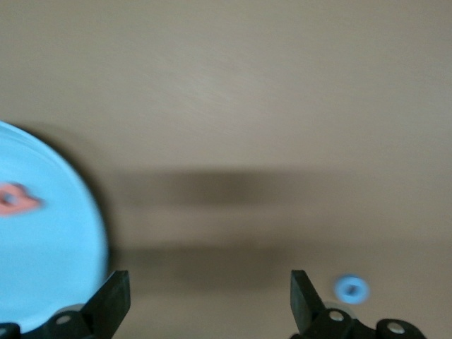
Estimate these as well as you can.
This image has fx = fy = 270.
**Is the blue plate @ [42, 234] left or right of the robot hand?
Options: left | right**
left

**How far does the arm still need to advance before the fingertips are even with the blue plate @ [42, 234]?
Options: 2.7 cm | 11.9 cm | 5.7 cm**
5.7 cm

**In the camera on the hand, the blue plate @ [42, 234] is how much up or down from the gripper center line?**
up by 0.7 cm

